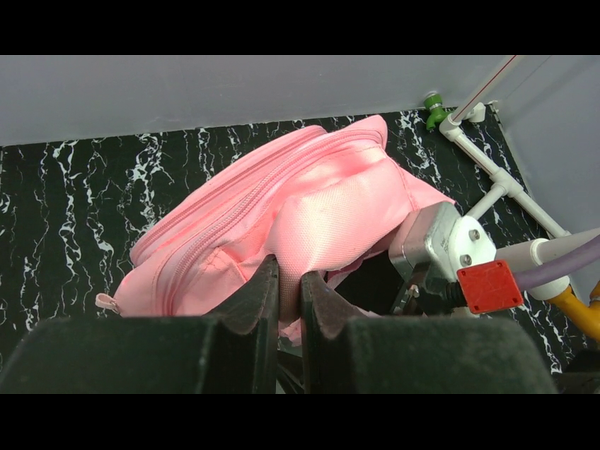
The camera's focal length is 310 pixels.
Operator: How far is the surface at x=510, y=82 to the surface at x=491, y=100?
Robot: It comes to 2.2 in.
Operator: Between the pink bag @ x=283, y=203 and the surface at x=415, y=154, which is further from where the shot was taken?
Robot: It would be the surface at x=415, y=154.
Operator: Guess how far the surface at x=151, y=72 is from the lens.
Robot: Maybe 19.9 in.
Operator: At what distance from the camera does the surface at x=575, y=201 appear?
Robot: 25.9 in from the camera.
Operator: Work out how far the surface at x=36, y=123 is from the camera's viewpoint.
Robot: Estimated at 21.9 in.
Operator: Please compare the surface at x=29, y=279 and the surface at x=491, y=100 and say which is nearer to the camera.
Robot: the surface at x=29, y=279
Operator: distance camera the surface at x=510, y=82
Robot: Close to 29.3 in.
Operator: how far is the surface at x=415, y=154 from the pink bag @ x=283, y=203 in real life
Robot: They're about 25.4 in apart.
